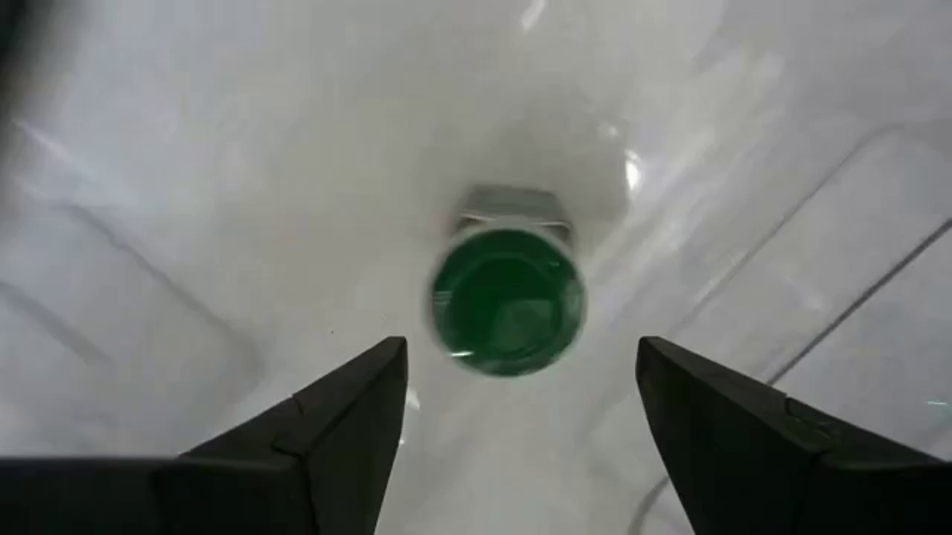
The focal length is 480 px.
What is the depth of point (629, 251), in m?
0.239
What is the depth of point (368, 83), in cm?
22.5
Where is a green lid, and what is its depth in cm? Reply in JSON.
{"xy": [507, 294], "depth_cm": 13.8}
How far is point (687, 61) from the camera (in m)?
0.213
